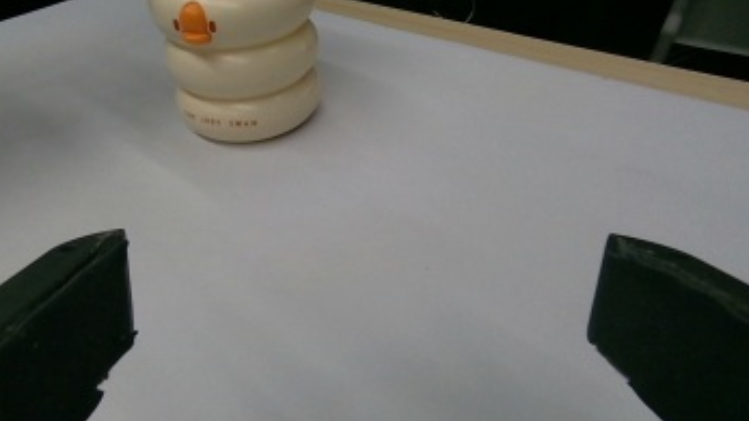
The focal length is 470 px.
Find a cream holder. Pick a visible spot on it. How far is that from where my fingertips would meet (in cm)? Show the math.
Where the fingertips would meet: pixel (349, 236), depth ~ 11.2 cm
Cream holder: pixel (238, 31), depth ~ 26.3 cm
Ahead = object depth - fingertip depth = 26.3 - 11.2 = 15.1 cm
Right of the fingertips ~ -5.0 cm
Down from the fingertips ~ -10.6 cm
Total distance = sqrt(ahead**2 + right**2 + down**2) = sqrt(15.1**2 + (-5.0)**2 + (-10.6)**2) = 19.1 cm
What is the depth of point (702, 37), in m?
1.280
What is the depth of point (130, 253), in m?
0.249
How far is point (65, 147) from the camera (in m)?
0.335
